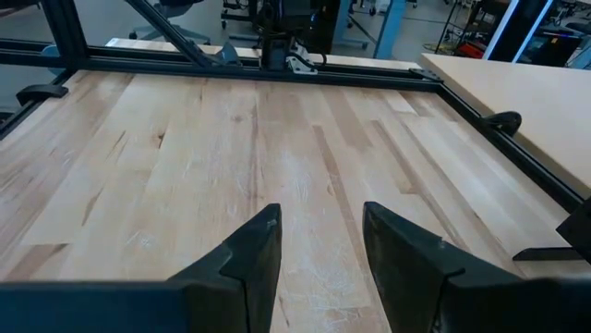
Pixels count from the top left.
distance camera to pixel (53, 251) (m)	0.26
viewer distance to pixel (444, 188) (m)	0.40
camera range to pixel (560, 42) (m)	2.63
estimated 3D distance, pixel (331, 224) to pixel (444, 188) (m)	0.18
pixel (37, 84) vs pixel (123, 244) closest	pixel (123, 244)
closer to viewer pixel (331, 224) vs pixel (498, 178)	pixel (331, 224)
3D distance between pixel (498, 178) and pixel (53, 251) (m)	0.55
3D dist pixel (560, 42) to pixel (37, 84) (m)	3.64
